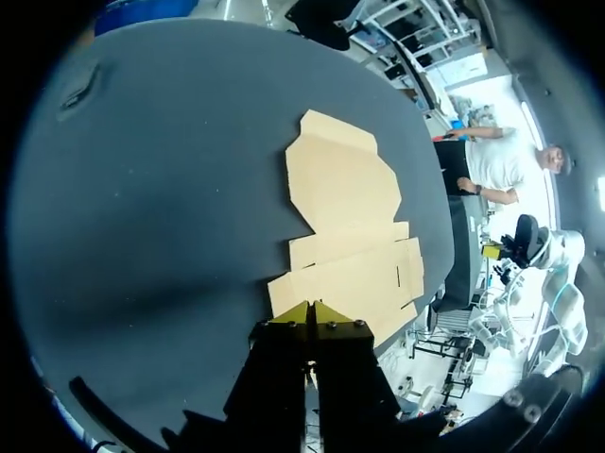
In camera coordinates, the point at [402, 267] has a depth of 14.9 inches.
Comparing the point at [269, 96] with the point at [380, 74], the object at greater depth is the point at [380, 74].
Of the pair the point at [464, 290] and the point at [226, 377], the one farther out is the point at [464, 290].
In camera coordinates, the point at [183, 369] has a depth of 5.6 inches.
